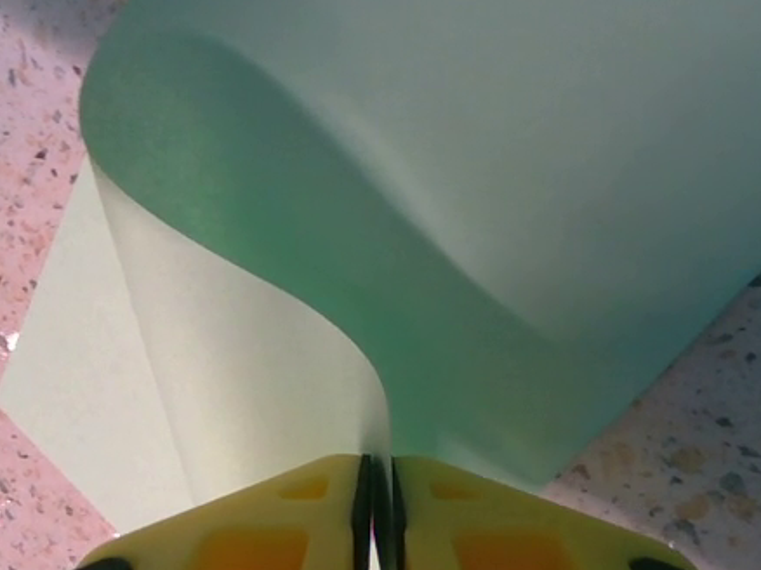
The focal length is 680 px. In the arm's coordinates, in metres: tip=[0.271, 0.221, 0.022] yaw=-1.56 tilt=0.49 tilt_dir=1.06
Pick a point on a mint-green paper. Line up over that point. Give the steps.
Mint-green paper: pixel (506, 80)
Where the gripper would land: (418, 433)
Gap right in the picture ≈ 0.012 m
Gap up in the picture ≈ 0.054 m
Picture right, in the arm's axes = (cos(yaw), sin(yaw)) = (cos(-1.56), sin(-1.56)) = (0.011, -1.000)
Picture up, in the arm's axes = (-sin(yaw), cos(yaw)) = (1.000, 0.011)
Move = gap right × picture right + gap up × picture up = 0.012 × (0.011, -1.000) + 0.054 × (1.000, 0.011) = (0.054, -0.011) m
Target = tip + move = (0.271, 0.221) + (0.054, -0.011) = (0.325, 0.210) m
Distance to move = √(0.054² + (-0.011)²) = 0.055 m
Lined up before the move (within 0.02 m)? 0.055 ≥ 0.02, so no
